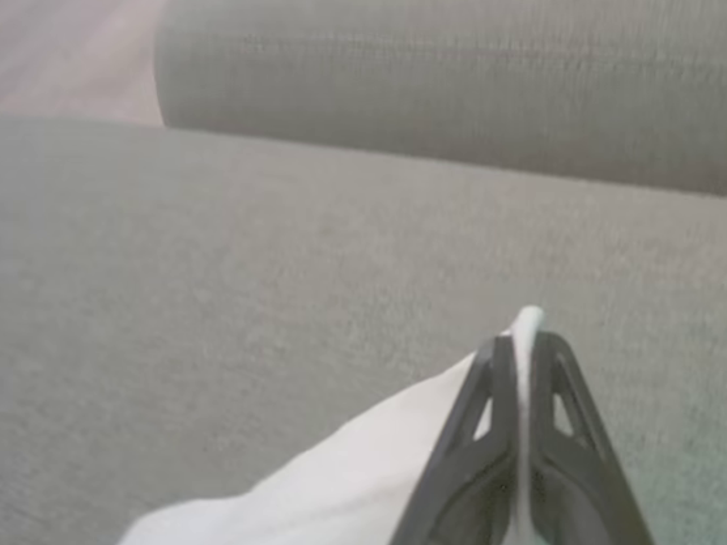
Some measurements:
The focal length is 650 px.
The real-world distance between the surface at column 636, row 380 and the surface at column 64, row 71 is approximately 1363 mm.
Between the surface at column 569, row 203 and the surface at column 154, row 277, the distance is 148 mm.
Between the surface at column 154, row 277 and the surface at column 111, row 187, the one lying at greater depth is the surface at column 111, row 187.
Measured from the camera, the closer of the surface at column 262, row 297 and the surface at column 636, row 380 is the surface at column 636, row 380.
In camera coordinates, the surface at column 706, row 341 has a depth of 160 mm.
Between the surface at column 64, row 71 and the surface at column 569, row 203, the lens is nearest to the surface at column 569, row 203.
